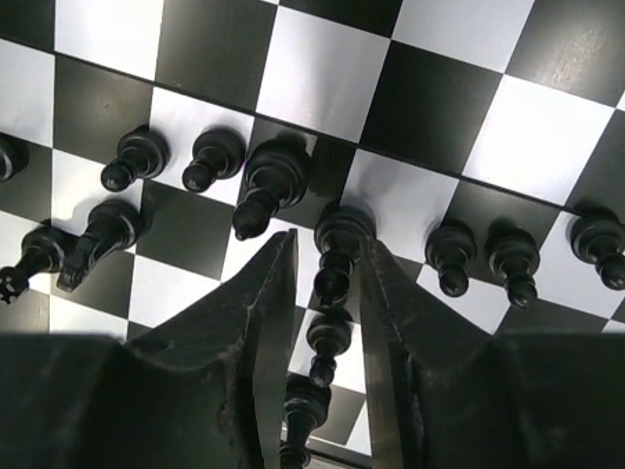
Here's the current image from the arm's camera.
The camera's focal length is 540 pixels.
Should the camera swing left or right to bring the small black-and-white checked chessboard at (448, 46) toward the centre of the view? Answer: Right
If the left and right halves of the photo were swapped, would the part of the small black-and-white checked chessboard at (448, 46) end up in the right half? Answer: No
